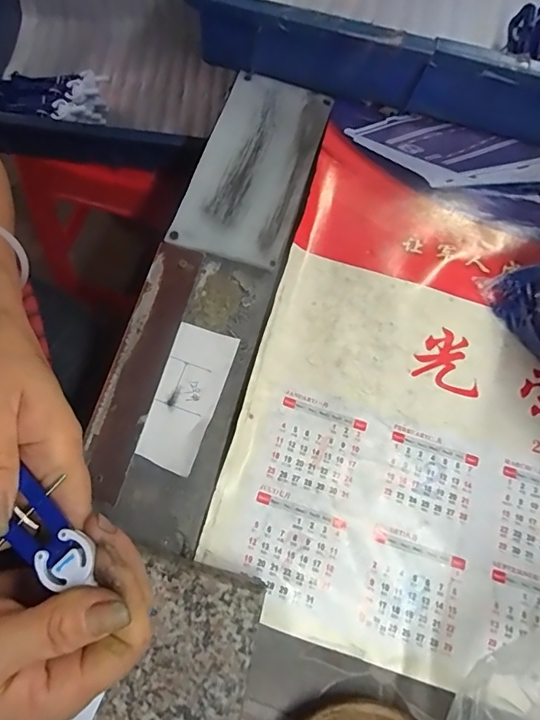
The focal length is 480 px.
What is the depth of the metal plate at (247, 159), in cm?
41.7
